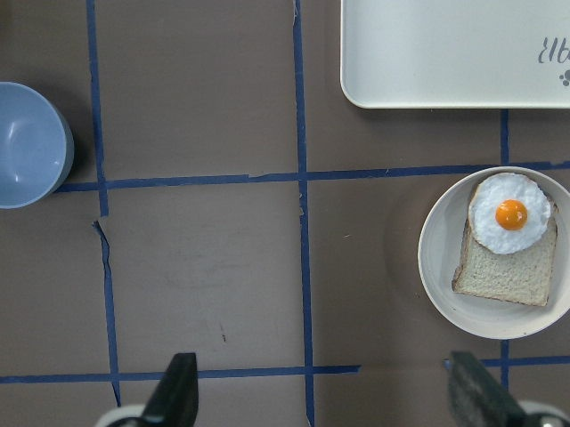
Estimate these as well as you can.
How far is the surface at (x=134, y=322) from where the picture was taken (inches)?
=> 19.8 inches.
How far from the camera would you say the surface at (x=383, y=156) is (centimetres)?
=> 48.7 centimetres.
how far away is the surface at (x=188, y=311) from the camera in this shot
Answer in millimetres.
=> 503 millimetres.
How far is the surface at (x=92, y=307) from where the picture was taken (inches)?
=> 19.8 inches.
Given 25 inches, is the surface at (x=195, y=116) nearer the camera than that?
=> Yes.
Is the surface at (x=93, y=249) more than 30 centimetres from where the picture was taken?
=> Yes.
